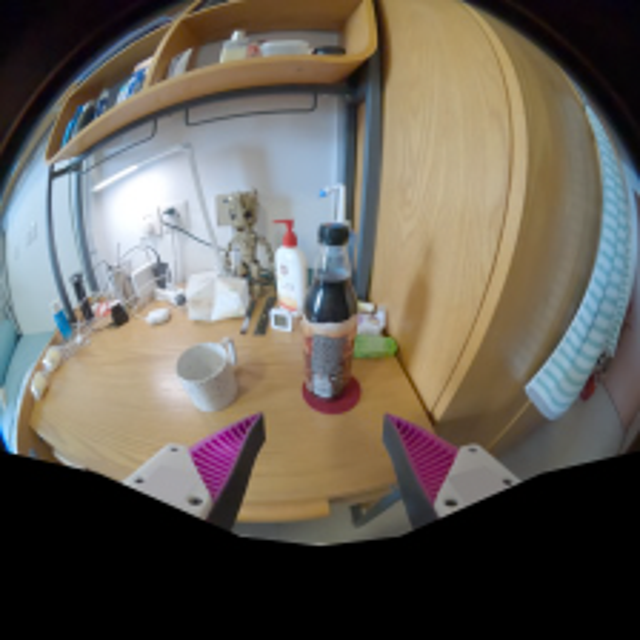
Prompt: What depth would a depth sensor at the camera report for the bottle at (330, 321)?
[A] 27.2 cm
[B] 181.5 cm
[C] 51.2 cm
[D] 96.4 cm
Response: A

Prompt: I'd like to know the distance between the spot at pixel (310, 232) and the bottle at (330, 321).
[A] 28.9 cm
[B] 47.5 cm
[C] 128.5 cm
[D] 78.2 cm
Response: B

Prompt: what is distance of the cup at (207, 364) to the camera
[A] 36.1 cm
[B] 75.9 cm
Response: A

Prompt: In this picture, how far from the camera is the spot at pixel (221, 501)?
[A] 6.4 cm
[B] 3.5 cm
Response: A

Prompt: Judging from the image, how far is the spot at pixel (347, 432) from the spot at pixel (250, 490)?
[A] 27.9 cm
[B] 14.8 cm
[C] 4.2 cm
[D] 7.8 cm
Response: B

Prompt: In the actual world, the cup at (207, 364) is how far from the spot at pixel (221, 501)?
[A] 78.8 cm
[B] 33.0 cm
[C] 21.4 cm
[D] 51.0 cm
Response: B

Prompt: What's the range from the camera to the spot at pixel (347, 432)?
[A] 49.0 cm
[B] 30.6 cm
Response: B

